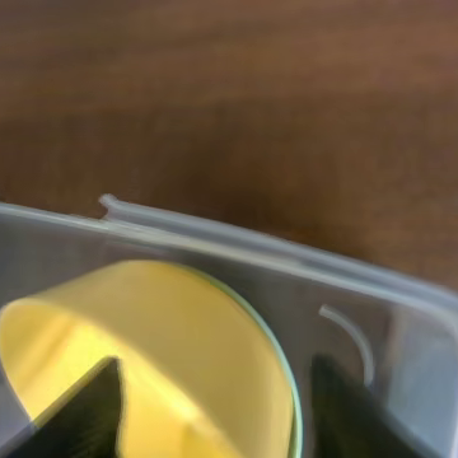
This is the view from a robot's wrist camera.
Input: In which direction and by how much should the end effector translate sideways to align with the container located at column 415, row 341? Answer in a sentence.
Output: The lateral offset of the container located at column 415, row 341 from the gripper fingertips is 3.6 inches to the right.
Input: Would the gripper still be short of the container located at column 415, row 341 after advancing 5.1 inches in the direction it points?
Output: no
